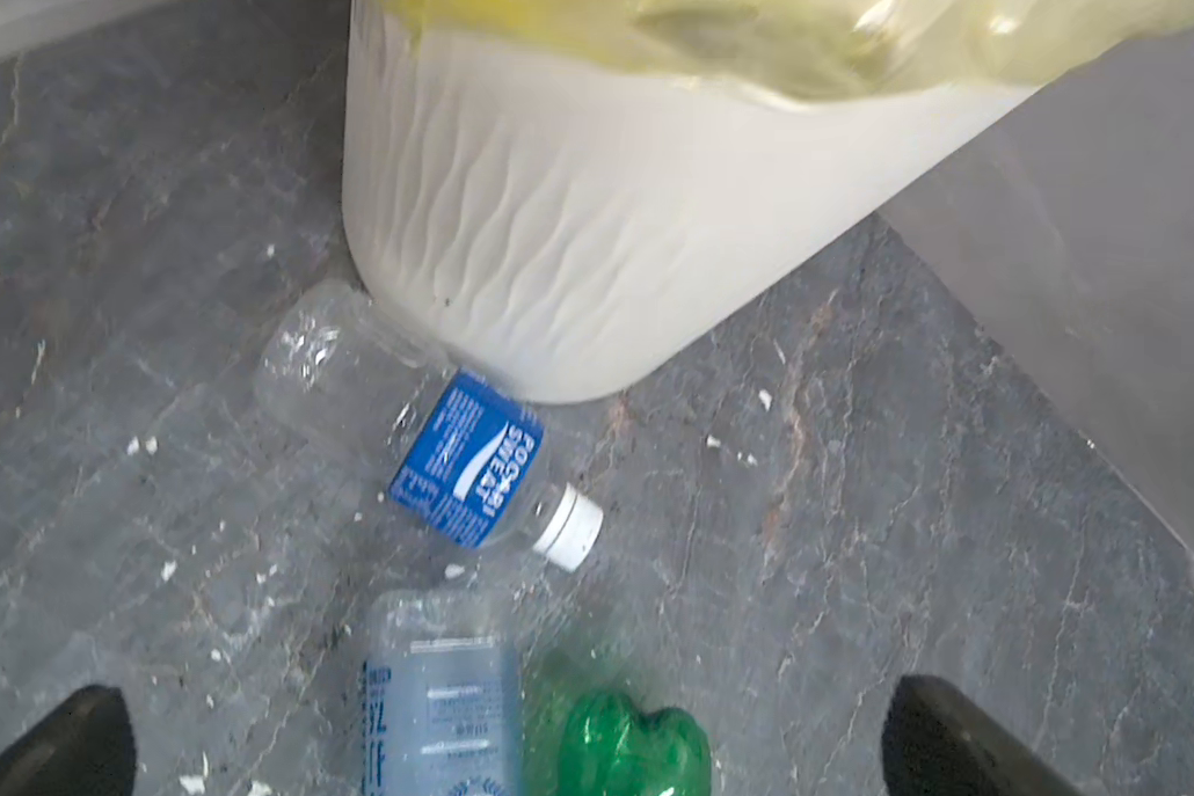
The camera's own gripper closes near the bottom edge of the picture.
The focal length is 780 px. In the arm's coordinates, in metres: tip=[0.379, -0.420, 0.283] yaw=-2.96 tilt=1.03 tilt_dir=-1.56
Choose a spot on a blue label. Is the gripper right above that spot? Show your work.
Blue label: pixel (471, 454)
Spot straight below the gripper: (330, 781)
Offset right in the picture ≈ 0.041 m
Offset up in the picture ≈ 0.107 m
Picture right, in the arm's axes = (cos(yaw), sin(yaw)) = (cos(-2.96), sin(-2.96)) = (-0.984, -0.181)
Picture up, in the arm's axes = (-sin(yaw), cos(yaw)) = (0.181, -0.984)
Move = offset right * picture right + offset up * picture up = 0.041 * (-0.984, -0.181) + 0.107 * (0.181, -0.984) = (-0.021, -0.113) m
New position = tip + move = (0.379, -0.420) + (-0.021, -0.113) = (0.358, -0.533) m
Length of the move = sqrt((-0.021)^2 + (-0.113)^2) = 0.115 m
Lined up (within 0.02 m)? 0.115 >= 0.02, so no
